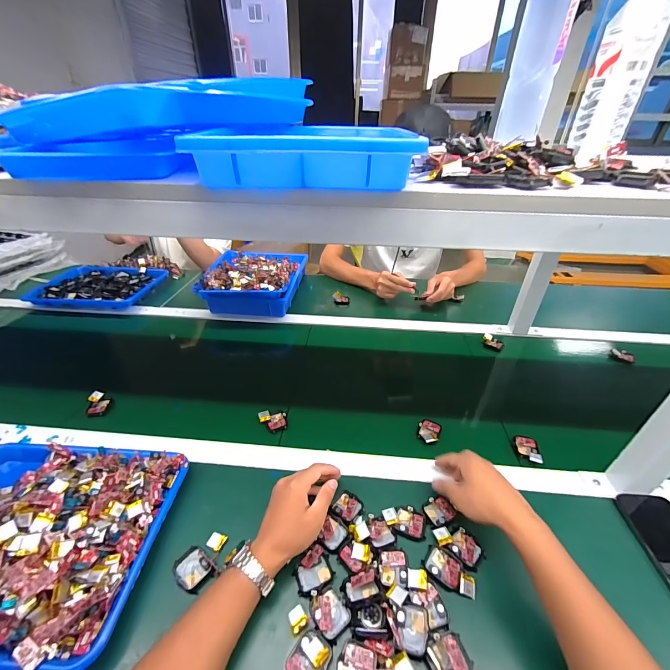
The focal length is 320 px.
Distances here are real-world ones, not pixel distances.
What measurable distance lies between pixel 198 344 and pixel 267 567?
3.344 feet

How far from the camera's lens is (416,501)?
466 millimetres

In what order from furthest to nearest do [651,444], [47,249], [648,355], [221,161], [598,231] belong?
[47,249]
[648,355]
[651,444]
[598,231]
[221,161]

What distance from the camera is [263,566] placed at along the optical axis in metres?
0.359

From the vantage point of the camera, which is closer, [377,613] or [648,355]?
[377,613]

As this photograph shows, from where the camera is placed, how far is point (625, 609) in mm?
427

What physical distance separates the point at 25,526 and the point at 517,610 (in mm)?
598

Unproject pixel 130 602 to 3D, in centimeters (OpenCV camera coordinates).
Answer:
(-23.3, 30.4, 36.4)

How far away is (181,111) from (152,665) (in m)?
0.517

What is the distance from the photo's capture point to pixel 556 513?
0.533m

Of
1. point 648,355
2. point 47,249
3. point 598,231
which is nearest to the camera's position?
point 598,231

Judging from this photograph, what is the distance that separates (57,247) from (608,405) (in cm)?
174.9

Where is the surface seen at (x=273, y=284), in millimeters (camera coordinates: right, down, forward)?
(-161, -132, 835)

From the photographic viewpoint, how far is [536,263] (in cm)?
72.0

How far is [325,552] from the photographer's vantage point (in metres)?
0.414

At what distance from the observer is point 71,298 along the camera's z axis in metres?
0.873

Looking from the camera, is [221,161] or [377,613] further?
[377,613]

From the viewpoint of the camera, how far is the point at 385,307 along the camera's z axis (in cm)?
97.6

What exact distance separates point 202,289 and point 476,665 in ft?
2.737

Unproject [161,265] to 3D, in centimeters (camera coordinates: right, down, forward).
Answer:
(-56.9, -22.8, 105.0)

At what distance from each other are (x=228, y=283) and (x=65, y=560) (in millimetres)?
594

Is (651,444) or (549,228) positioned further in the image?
(651,444)

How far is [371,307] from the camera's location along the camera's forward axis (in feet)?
3.209
